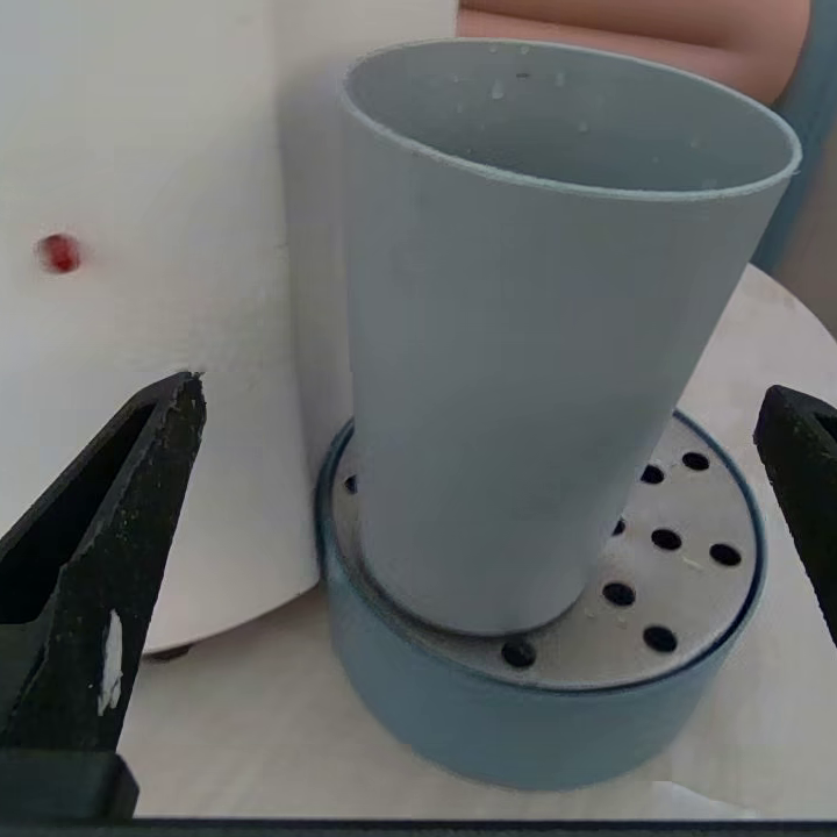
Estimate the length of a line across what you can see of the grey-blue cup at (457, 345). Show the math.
Actual span ≈ 12.1 cm
Edges: (361, 536), (606, 53)
Apparent span = sqrt((606 - 361)^2 + (536 - 53)^2) = 542 px
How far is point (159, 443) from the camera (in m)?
0.114
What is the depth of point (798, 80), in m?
1.033
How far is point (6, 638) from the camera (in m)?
0.078
